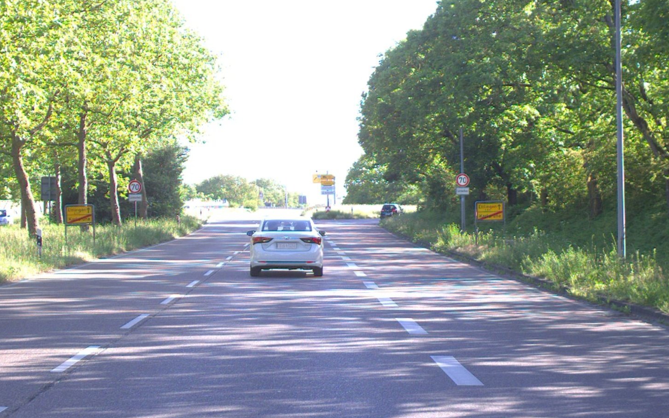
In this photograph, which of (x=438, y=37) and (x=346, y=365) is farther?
(x=438, y=37)

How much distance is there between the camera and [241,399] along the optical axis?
13.7 metres

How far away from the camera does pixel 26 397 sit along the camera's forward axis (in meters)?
13.7

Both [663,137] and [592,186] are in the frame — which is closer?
[663,137]

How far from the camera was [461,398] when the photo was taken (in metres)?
14.0

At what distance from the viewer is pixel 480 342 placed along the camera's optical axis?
20.1 m

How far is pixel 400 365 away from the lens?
17.1m

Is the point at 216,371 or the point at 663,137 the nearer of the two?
the point at 216,371

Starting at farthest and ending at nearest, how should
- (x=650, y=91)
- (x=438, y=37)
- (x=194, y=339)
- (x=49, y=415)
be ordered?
(x=438, y=37), (x=650, y=91), (x=194, y=339), (x=49, y=415)

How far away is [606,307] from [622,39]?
12.4 metres

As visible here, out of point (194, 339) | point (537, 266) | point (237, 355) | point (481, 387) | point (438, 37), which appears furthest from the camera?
point (438, 37)

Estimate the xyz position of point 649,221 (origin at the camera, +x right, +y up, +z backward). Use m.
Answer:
(8.82, -0.35, -44.38)

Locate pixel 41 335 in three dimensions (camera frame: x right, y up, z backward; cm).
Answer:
(-386, -166, -2090)

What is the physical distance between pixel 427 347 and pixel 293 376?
13.4 ft

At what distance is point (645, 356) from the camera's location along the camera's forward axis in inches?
728

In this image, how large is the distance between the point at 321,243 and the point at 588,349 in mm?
18093

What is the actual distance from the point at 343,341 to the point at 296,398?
6.70 m

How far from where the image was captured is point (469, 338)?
68.8 feet

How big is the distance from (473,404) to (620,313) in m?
13.7

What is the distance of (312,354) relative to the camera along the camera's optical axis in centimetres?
1836

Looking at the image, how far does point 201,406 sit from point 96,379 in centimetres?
232

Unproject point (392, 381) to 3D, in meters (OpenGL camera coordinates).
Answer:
(0.56, -1.67, -15.36)

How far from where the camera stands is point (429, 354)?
1854 centimetres
